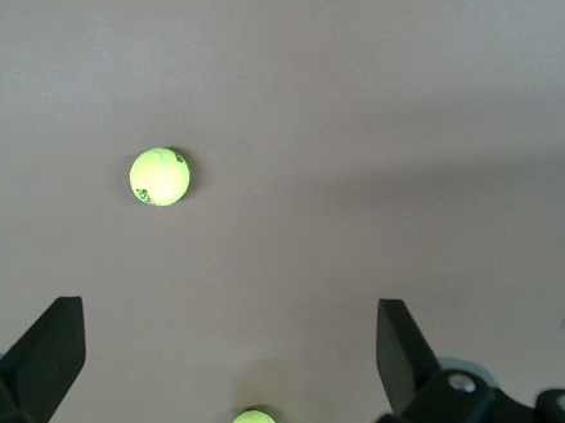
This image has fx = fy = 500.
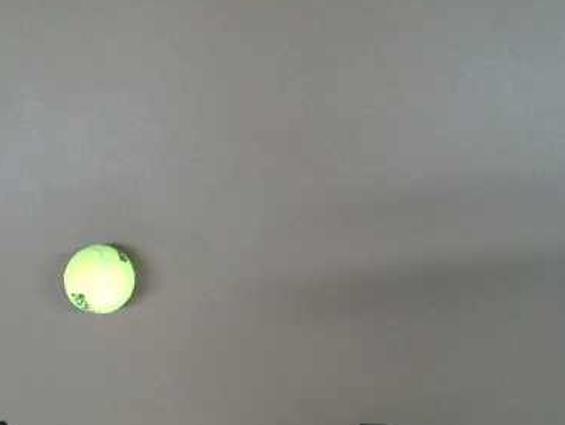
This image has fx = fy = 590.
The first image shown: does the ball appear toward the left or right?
Left.
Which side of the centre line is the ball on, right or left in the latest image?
Left.
